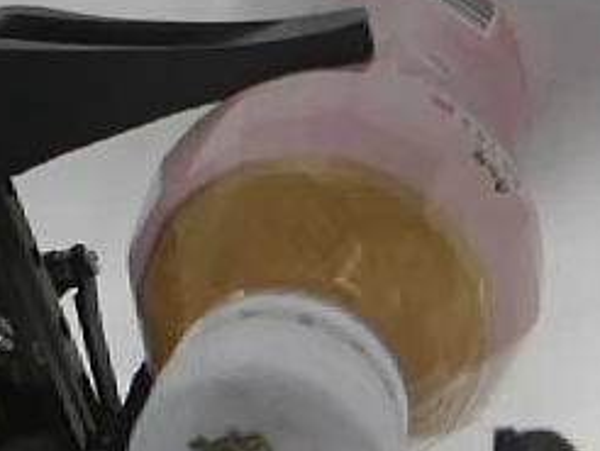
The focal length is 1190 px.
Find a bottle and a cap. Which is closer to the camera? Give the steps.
Bottle: pixel (335, 249), depth ≈ 16.1 cm
Cap: pixel (269, 437), depth ≈ 12.9 cm
Depths: 12.9 < 16.1
Answer: cap
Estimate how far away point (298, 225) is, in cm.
16.4
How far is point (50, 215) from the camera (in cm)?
39.6
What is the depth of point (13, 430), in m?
0.21
